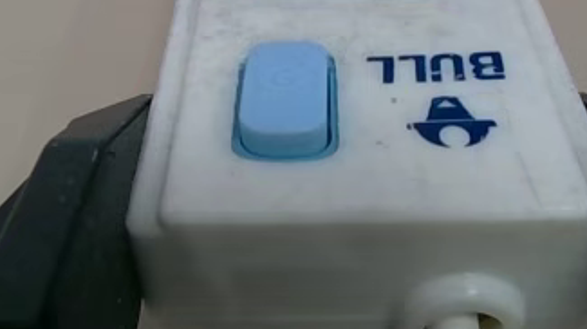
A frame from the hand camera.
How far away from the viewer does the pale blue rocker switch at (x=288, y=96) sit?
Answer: 8.4 centimetres
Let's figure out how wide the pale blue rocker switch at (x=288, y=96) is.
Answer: 1.1 centimetres
